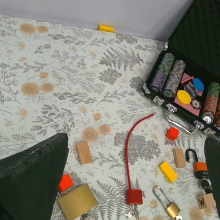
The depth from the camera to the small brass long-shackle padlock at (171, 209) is 51.3cm.
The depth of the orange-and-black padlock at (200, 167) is 58.6cm.
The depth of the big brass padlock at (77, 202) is 46.1cm.
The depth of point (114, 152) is 55.6cm.
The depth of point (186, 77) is 74.8cm.
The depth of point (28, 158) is 10.2cm.
